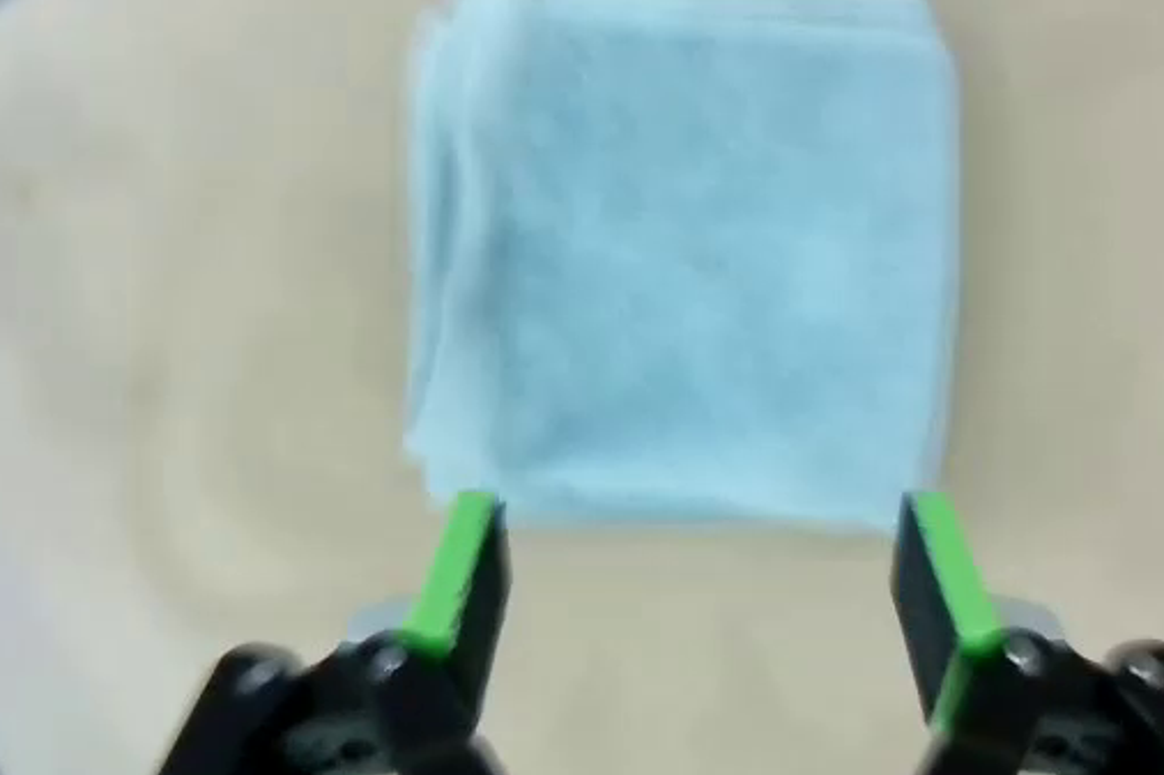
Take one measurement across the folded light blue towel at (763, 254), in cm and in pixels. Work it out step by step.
Actual size ≈ 18.7 cm
Edges: (413, 250), (960, 257)
Apparent size = √((960 - 413)² + (257 - 250)²) = 547 px
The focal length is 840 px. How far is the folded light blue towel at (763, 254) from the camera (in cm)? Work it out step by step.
Distance = focal length × actual size / apparent size = 840 × 18.7 / 547 = 28.7 cm
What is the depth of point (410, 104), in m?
0.282
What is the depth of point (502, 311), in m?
0.278
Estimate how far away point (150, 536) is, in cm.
33.2
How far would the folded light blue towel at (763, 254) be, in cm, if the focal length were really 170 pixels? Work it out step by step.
Distance = focal length × actual size / apparent size = 170 × 18.7 / 547 = 5.8 cm
